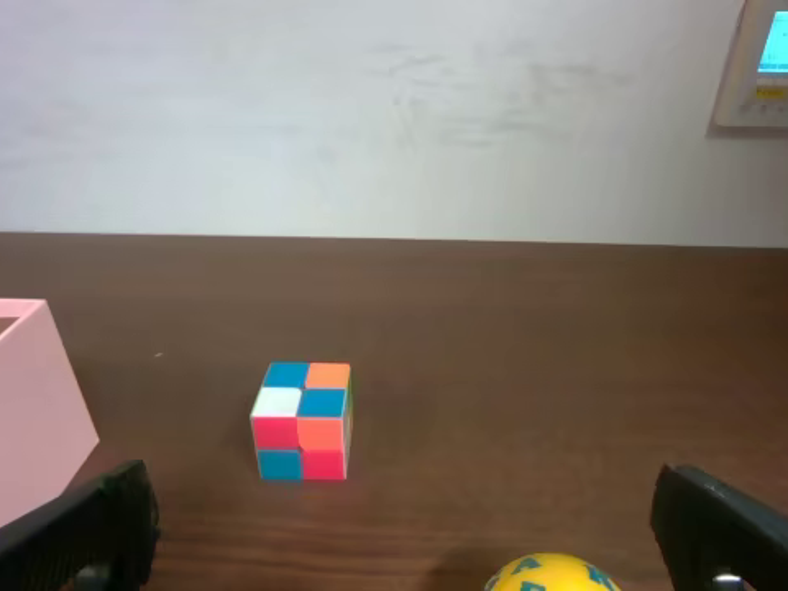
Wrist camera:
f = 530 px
How far ahead of the fingertips, along the approach axis, is the cube @ (304, 403)? In centimeters, please. Reply in plain English. The cube @ (304, 403): 17.2 cm.
In which direction and by how much should the end effector translate sideways to align with the cube @ (304, 403)? In centimeters, please. Reply in plain English. Estimate: 6.0 cm left.
